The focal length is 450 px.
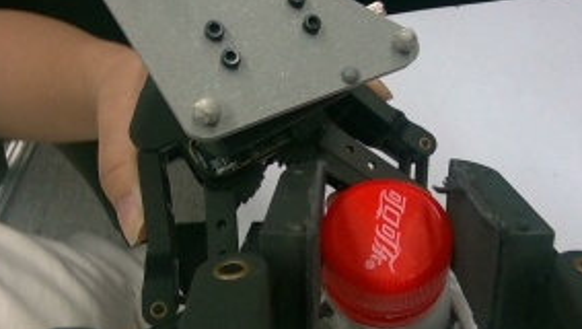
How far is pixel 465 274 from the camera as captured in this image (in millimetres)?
101

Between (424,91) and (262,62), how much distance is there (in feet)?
1.139

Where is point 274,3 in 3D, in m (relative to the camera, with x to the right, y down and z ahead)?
(-0.003, -0.038, 0.106)

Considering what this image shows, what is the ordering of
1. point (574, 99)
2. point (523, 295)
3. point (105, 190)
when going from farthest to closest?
point (574, 99) > point (105, 190) > point (523, 295)

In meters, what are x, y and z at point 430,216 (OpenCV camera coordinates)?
(0.034, 0.013, 0.105)

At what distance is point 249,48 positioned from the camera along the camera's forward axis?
0.104m

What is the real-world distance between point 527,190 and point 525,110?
9.0 centimetres

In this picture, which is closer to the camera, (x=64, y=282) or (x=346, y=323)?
(x=346, y=323)

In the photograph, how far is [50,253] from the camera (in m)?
0.364

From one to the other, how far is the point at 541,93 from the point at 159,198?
1.228ft

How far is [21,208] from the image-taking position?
1319 mm

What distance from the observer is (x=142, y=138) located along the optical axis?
15.0 cm

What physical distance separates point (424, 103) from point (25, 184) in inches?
51.19

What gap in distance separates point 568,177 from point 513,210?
0.314 meters

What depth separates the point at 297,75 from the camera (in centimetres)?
10.5

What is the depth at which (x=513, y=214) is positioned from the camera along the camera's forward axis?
7.4 centimetres

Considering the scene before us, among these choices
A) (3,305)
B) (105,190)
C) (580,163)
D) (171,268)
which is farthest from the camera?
(580,163)

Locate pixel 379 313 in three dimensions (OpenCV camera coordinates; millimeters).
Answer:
(21, 35, 104)

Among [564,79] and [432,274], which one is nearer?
[432,274]

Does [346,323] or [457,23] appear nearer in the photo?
[346,323]

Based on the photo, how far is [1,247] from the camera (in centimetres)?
34.8

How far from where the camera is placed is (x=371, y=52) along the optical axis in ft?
0.353
